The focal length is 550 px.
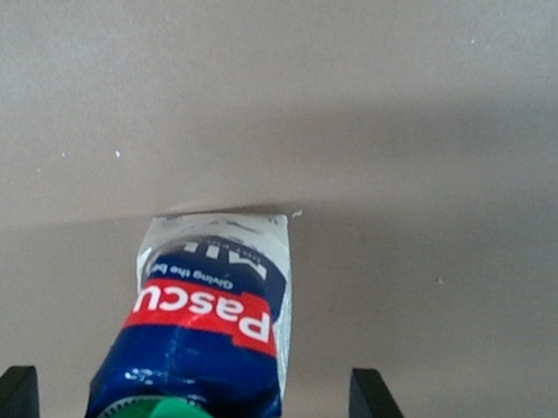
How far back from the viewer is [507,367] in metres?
0.342

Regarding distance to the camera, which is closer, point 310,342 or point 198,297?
point 198,297

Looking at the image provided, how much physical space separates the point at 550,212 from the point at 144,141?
23.1 centimetres

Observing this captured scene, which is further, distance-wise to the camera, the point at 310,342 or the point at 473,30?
the point at 310,342

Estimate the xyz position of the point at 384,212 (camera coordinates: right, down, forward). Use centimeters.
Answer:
(5.9, 0.2, 31.5)

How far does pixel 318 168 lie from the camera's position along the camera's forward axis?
0.306m

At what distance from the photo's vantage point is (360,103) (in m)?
0.300

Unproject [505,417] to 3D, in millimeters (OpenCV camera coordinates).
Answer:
(137, 127, 350)

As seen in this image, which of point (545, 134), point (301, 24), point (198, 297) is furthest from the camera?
point (545, 134)

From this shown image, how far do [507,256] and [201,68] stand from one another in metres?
0.203

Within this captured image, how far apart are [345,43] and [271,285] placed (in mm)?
165

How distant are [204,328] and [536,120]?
0.246 m

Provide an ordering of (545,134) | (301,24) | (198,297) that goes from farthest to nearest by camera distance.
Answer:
(545,134)
(301,24)
(198,297)

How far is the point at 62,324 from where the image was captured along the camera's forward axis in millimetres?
313

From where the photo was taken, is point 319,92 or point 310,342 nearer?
point 319,92

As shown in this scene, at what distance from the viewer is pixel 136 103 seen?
290mm

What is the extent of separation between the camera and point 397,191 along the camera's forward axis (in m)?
0.312

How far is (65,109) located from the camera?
0.287 meters

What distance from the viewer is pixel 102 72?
0.933 feet

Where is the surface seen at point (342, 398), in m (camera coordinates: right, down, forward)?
(0.038, 0.115, 0.339)

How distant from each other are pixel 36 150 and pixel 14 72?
43mm

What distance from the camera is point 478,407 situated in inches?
13.66

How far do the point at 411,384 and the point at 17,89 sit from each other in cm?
28.5
